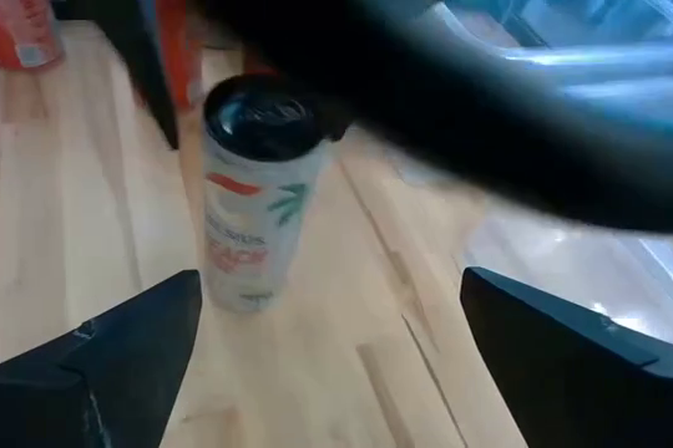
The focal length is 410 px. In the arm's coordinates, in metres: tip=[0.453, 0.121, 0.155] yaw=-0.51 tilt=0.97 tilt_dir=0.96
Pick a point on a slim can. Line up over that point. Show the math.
Slim can: at (249, 193)
Where the gripper would land: (277, 411)
Offset right in the picture ~ -0.026 m
Offset up in the picture ~ 0.063 m
Picture right, in the arm's axes = (cos(yaw), sin(yaw)) = (cos(-0.51), sin(-0.51)) = (0.873, -0.488)
Picture up, in the arm's axes = (-sin(yaw), cos(yaw)) = (0.488, 0.873)
Move = offset right * picture right + offset up * picture up = -0.026 * (0.873, -0.488) + 0.063 * (0.488, 0.873) = (0.008, 0.068) m
Target = tip + move = (0.453, 0.121) + (0.008, 0.068) = (0.461, 0.189) m
Distance to move = sqrt(0.008**2 + 0.068**2) = 0.068 m
Lined up before moving (within 0.02 m)? 0.068 >= 0.02, so no
